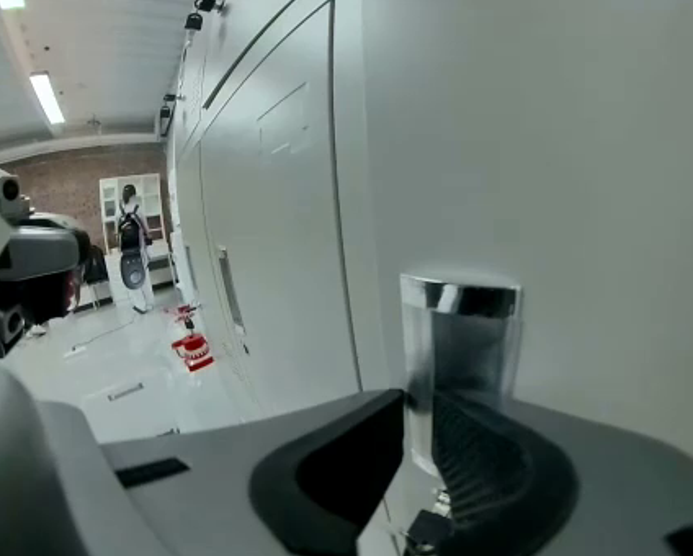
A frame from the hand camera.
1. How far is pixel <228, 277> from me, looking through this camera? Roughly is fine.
295 millimetres
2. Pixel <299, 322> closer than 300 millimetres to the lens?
yes
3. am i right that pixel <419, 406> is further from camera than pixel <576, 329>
yes
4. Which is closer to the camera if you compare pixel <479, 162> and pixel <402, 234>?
pixel <479, 162>
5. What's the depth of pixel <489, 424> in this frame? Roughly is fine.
68 millimetres
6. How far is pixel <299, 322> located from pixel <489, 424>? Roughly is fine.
139 millimetres
